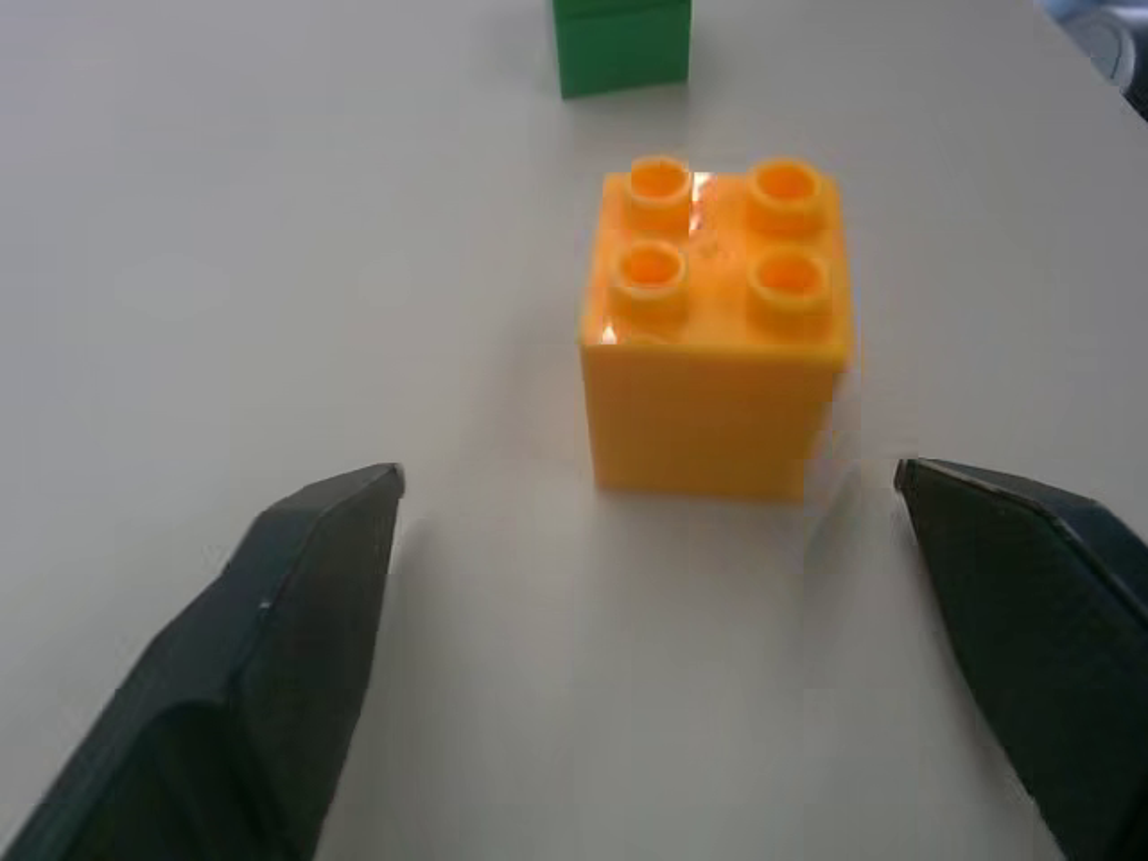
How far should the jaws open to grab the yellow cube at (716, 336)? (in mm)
32 mm.
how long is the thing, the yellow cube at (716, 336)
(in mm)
47 mm.
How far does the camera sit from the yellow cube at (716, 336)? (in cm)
8.3 cm.
